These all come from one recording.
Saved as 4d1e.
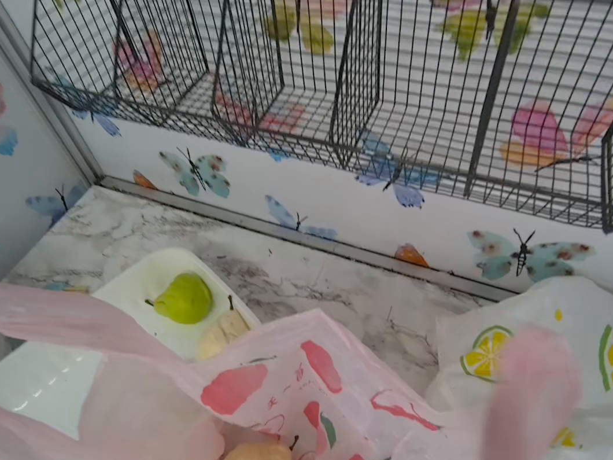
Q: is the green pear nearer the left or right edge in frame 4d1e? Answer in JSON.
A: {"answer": "left"}
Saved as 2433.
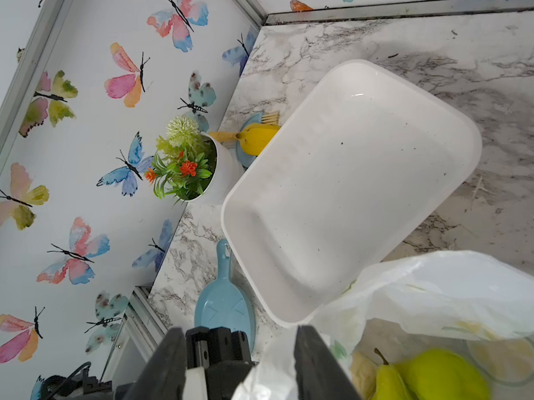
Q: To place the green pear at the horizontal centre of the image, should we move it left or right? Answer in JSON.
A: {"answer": "left"}
